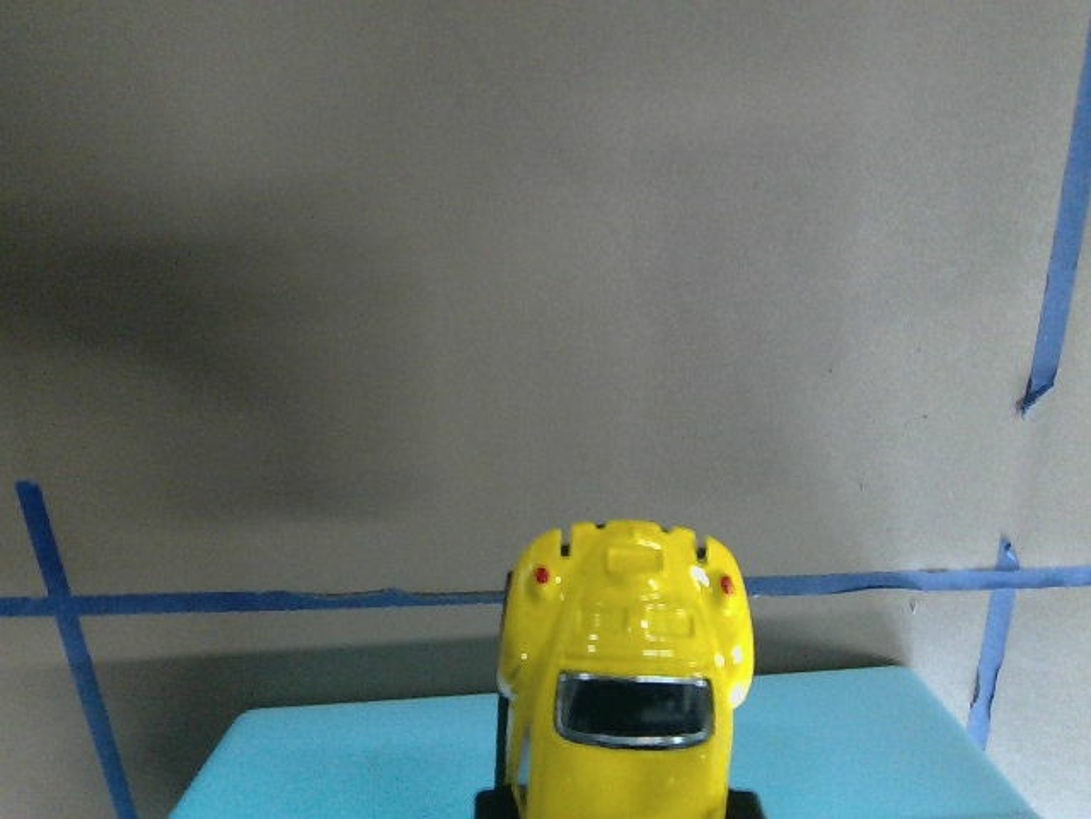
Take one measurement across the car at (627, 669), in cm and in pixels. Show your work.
Real size ≈ 5.1 cm
Endpoints: (498, 669), (752, 669)
Size in pixels = 752 - 498 = 254 px
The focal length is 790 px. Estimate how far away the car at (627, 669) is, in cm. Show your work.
Depth = focal length · real size / size in pixels = 790 · 5.1 / 254 = 15.9 cm
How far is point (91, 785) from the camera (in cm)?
36.2
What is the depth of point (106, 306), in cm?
28.5
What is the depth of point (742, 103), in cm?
26.1
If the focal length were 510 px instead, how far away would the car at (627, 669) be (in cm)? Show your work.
Depth = focal length · real size / size in pixels = 510 · 5.1 / 254 = 10.2 cm
